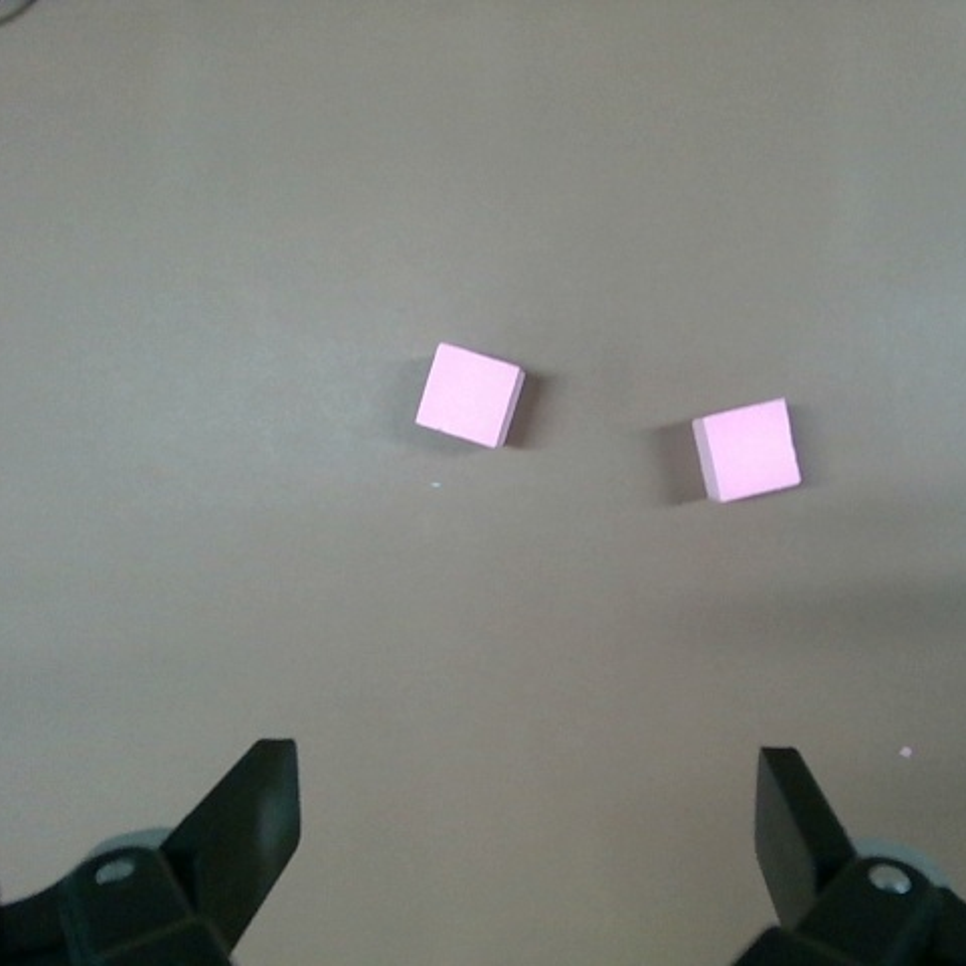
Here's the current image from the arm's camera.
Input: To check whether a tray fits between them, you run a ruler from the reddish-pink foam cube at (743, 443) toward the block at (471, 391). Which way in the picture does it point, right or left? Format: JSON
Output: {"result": "left"}
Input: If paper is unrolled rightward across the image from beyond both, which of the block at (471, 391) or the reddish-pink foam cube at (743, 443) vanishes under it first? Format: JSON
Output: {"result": "the block"}
